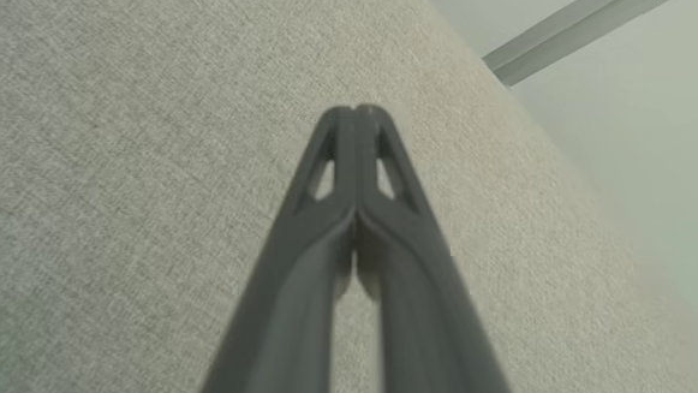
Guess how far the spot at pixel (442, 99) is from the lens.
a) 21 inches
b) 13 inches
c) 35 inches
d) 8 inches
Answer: b
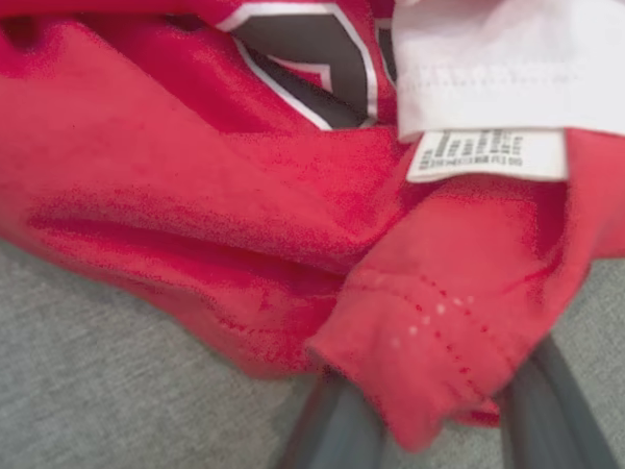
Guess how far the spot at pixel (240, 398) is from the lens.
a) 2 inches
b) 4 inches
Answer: b
